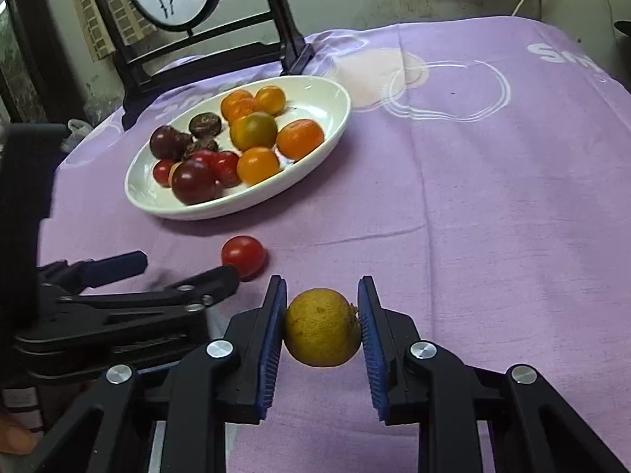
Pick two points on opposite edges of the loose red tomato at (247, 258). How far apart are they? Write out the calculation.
Physical size ≈ 3.3 cm
Edge pixels: (227, 241), (263, 271)
Size in pixels = √((263 - 227)² + (271 - 241)²) = 47 px
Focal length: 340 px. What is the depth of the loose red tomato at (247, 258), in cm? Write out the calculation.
Depth = focal length · physical size / size in pixels = 340 · 3.3 / 47 = 23.9 cm
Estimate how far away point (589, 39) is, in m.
0.80
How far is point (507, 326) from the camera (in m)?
0.16
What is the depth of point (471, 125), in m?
0.29
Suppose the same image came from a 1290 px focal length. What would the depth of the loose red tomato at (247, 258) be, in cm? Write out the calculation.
Depth = focal length · physical size / size in pixels = 1290 · 3.3 / 47 = 90.6 cm
